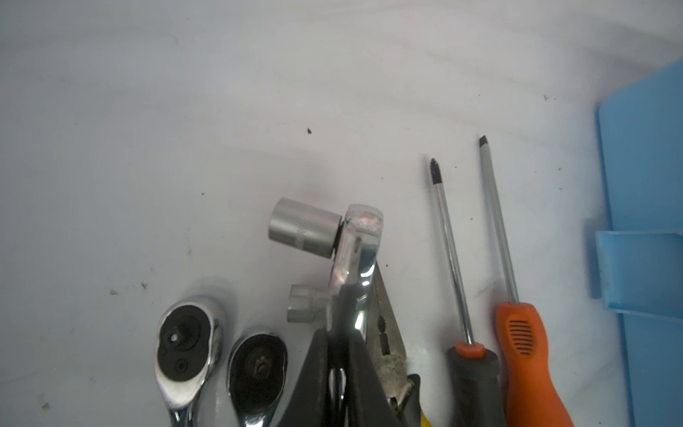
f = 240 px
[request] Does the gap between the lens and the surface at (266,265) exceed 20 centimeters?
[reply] No.
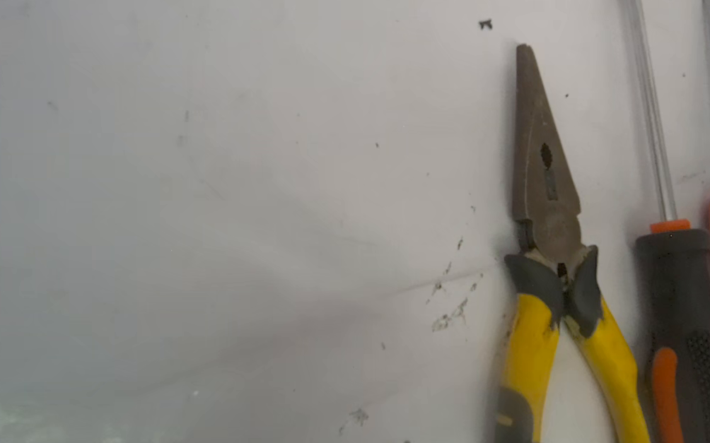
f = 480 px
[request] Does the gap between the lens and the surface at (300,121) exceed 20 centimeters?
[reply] No.
